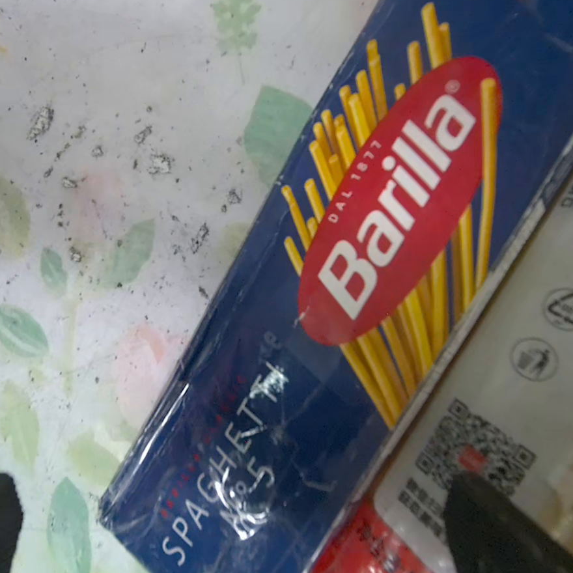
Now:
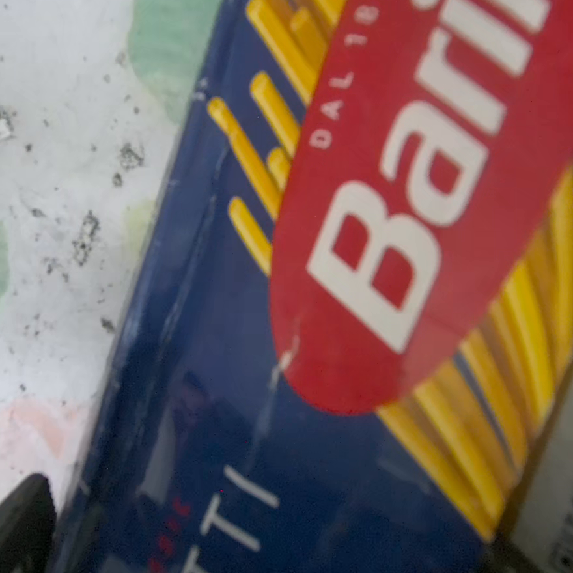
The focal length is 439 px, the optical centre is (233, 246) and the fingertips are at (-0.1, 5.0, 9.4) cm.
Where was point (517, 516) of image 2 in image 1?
[408, 436]
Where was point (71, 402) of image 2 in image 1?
[172, 332]
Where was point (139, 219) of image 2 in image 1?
[232, 233]
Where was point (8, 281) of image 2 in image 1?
[150, 254]
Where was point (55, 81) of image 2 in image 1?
[199, 145]
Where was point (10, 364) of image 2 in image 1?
[141, 302]
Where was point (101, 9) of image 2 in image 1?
[234, 110]
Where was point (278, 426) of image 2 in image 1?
[294, 345]
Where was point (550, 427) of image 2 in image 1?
[435, 390]
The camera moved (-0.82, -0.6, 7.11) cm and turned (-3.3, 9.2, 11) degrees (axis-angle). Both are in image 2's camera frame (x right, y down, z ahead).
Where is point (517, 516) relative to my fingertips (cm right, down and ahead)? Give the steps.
Same point in image 1: (408, 436)
Lens distortion: small
Without the rotation = (408, 436) rotated by (3.3, -9.2, -11) degrees = (356, 370)
Disparity in x = 356 - 517 = -161 px
Pixels from centre = 356 - 233 = 123 px
Depth = (focal length · move right - pixels from centre · move ahead) / disparity = (439 · (-0.82) - 123 · 7.11) / (-161) = (-359.98 - 874.53) / (-161) = -1234.51 / (-161) = 7.7 cm
Right of the camera ≈ 5.0 cm
Down from the camera ≈ 4.4 cm
Offset = (right, down, depth) - fingertips = (5.0, 4.4, 7.7) - (-0.1, 5.0, 9.4) = (5.1, -0.6, -1.7) cm
Would the fingertips close on that exact spot? no
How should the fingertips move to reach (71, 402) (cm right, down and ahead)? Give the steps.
Same point in image 1: (172, 332)
Lens distortion: small
Without the rotation = (172, 332) rotated by (3.3, -9.2, -11) degrees = (115, 326)
Disparity in y = 326 - 402 = -76 px
Pixels from centre = 326 - 246 = 80 px
Depth = (focal length · move down - pixels from centre · move ahead) / disparity = (439 · (-0.6) - 80 · 7.11) / (-76) = (-263.4 - 568.8) / (-76) = -832.2 / (-76) = 11.0 cm
Right of the camera ≈ -4.0 cm
Down from the camera ≈ 3.6 cm
Offset = (right, down, depth) - fingertips = (-4.0, 3.6, 11.0) - (-0.1, 5.0, 9.4) = (-3.9, -1.4, 1.6) cm
Would the fingertips close on that exact spot? no
